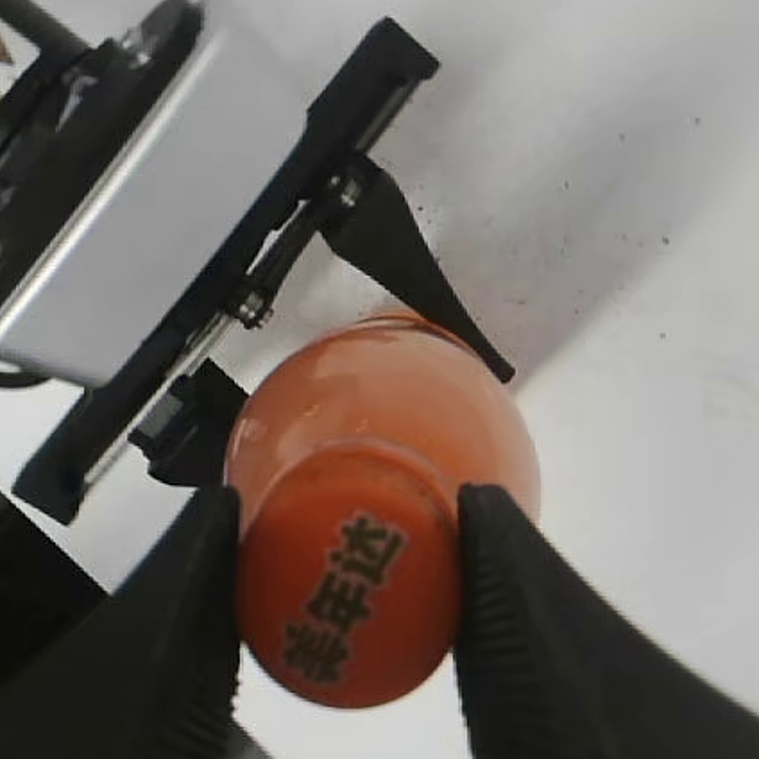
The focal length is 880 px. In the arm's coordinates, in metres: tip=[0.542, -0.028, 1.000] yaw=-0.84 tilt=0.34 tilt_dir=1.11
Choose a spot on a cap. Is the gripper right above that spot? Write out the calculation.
Cap: at (348, 586)
Where the gripper would land: (351, 555)
Gap right in the picture: about 0.002 m
Gap up in the picture: about 0.001 m
Picture right, in the arm's axes = (cos(yaw), sin(yaw)) = (cos(-0.84), sin(-0.84)) = (0.667, -0.745)
Picture up, in the arm's axes = (-sin(yaw), cos(yaw)) = (0.745, 0.667)
Move = gap right * picture right + gap up * picture up = 0.002 * (0.667, -0.745) + 0.001 * (0.745, 0.667) = (0.002, -0.001) m
Goal = tip + move = (0.542, -0.028) + (0.002, -0.001) = (0.544, -0.029) m
Distance to move = sqrt(0.002^2 + (-0.001)^2) = 0.002 m
Lined up (within 0.02 m)? 0.002 < 0.02, so yes
